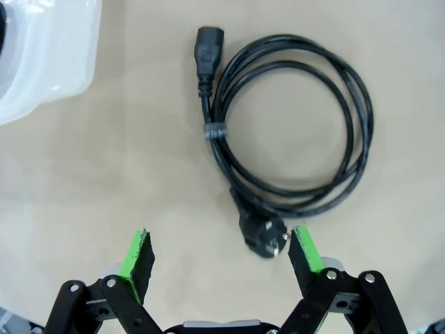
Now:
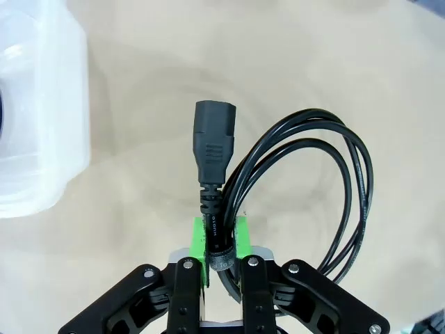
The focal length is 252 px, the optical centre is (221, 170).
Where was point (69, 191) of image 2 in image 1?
[64, 120]
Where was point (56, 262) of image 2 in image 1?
[43, 210]
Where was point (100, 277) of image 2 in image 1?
[91, 230]
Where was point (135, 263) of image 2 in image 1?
[133, 212]
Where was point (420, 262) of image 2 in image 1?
out of view
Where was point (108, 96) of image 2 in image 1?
[122, 11]
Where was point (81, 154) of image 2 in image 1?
[82, 72]
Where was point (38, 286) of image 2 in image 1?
[23, 241]
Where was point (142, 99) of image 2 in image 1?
[160, 12]
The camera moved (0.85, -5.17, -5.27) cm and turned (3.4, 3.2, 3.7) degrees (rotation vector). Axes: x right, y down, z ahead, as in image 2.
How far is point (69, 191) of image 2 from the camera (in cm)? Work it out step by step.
Same point in image 1: (64, 120)
Lens distortion: too large to triangulate
Depth ≈ 26.4 cm
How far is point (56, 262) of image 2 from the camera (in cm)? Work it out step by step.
Same point in image 1: (43, 210)
Lens distortion: too large to triangulate
Depth ≈ 27.9 cm
